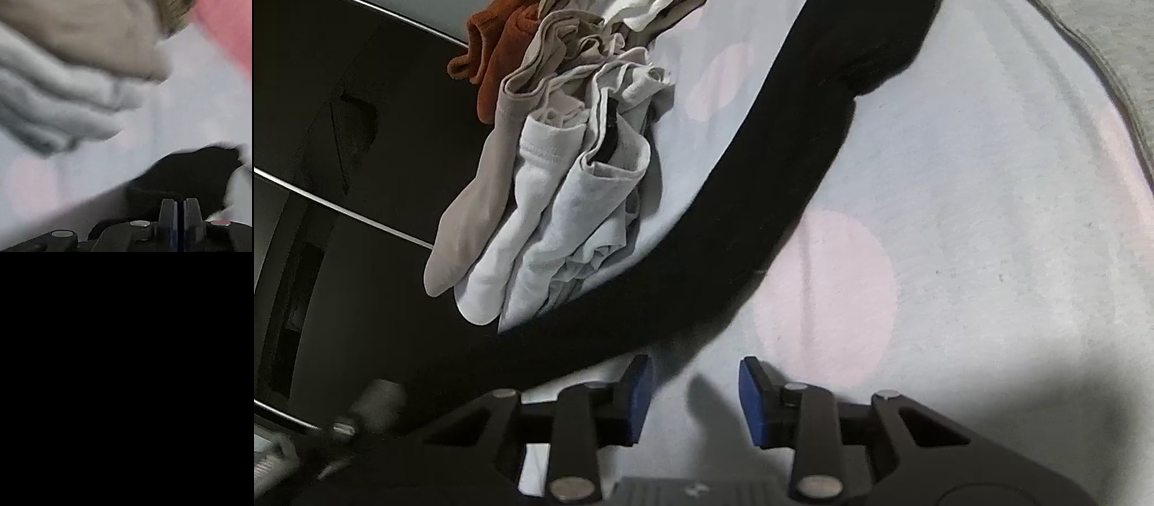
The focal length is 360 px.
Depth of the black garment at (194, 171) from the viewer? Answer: 50.4 cm
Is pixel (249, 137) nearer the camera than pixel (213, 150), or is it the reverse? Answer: Pixel (213, 150)
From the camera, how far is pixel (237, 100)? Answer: 87.2 cm
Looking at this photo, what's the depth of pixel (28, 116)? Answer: 27.9 cm
